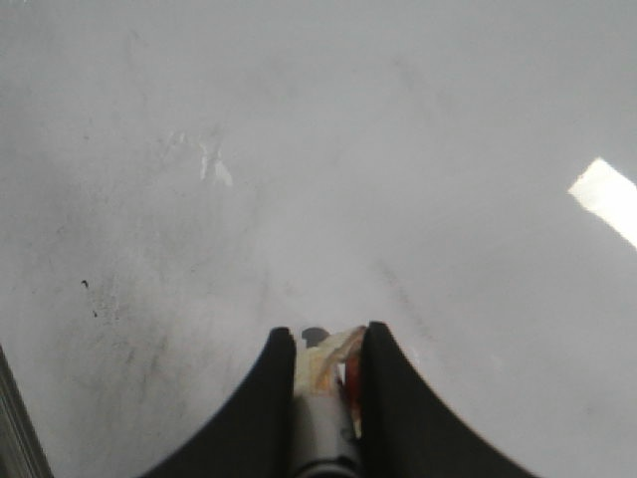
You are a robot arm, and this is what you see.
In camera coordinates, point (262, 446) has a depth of three inches.
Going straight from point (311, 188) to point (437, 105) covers three inches.
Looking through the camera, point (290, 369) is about four inches away.
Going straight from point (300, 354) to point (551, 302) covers five inches.
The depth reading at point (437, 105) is nine inches.
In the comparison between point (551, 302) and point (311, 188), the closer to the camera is point (551, 302).
